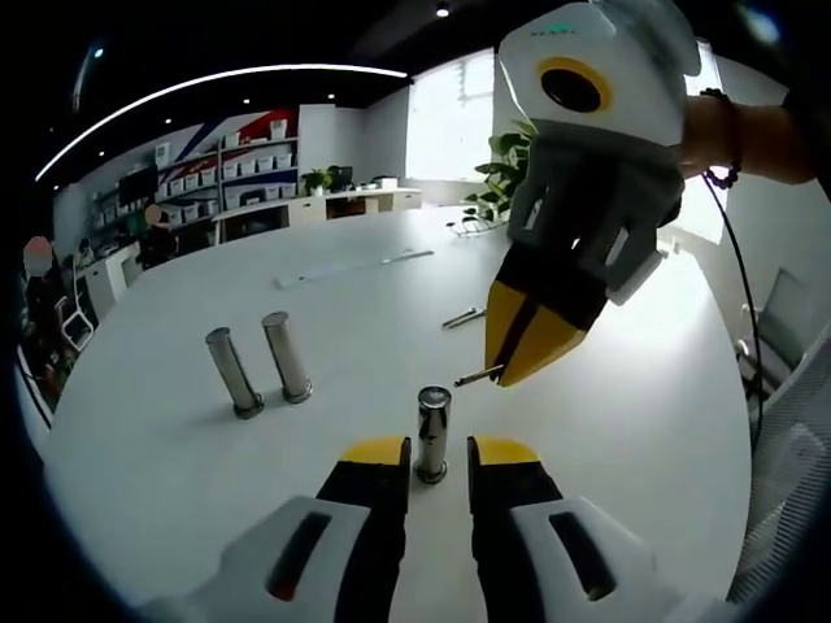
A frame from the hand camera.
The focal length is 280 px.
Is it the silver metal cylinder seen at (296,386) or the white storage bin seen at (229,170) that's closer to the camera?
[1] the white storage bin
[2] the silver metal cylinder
2
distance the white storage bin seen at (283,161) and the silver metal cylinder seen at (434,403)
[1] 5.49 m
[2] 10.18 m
1
